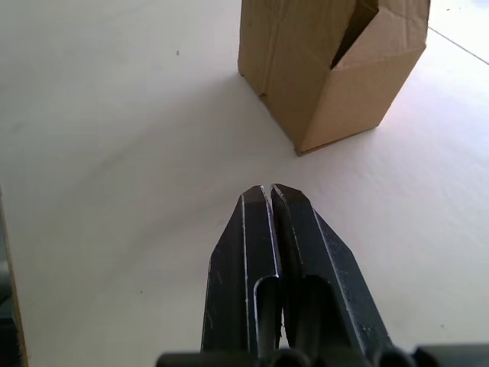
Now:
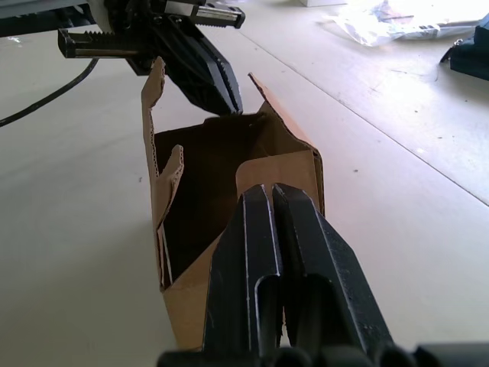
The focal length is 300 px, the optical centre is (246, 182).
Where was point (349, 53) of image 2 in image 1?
out of view
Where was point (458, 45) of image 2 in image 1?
out of view
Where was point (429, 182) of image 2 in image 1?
[443, 51]
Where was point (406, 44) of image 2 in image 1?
out of view
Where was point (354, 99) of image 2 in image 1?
out of view
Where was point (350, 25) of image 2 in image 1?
out of view
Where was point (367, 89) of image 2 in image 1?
out of view
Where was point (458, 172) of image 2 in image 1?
[470, 41]
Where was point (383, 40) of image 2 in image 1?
out of view
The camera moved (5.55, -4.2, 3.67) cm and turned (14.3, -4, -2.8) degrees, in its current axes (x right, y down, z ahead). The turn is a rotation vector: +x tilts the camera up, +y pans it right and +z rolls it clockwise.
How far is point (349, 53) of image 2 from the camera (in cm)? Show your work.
Match in image 1: out of view, so can't triangulate
Estimated depth ≈ 42.6 cm
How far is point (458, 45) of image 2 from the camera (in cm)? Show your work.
Match in image 1: out of view, so can't triangulate
Estimated depth ≈ 36.7 cm
